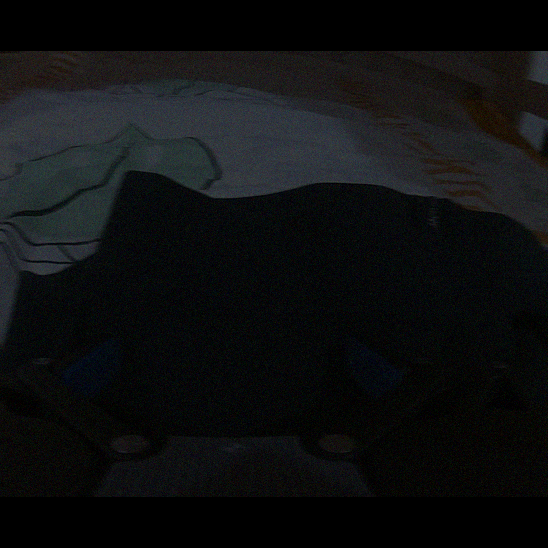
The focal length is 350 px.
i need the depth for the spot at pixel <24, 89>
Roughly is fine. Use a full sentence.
Along the camera's viewing axis, the spot at pixel <24, 89> is 560 mm out.
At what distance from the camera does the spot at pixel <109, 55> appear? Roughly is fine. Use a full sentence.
Seen from the camera, the spot at pixel <109, 55> lies at a depth of 802 mm.
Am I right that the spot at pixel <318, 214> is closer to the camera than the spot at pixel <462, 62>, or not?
Yes
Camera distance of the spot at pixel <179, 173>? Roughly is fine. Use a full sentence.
The estimated depth of the spot at pixel <179, 173> from the camera is 300 mm.
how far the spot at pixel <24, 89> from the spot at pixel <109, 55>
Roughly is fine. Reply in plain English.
Straight-line distance, the spot at pixel <24, 89> to the spot at pixel <109, 55>: 342 mm.
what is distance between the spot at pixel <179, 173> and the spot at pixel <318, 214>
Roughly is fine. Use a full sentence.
The segment joining the spot at pixel <179, 173> and the spot at pixel <318, 214> has a length of 171 mm.
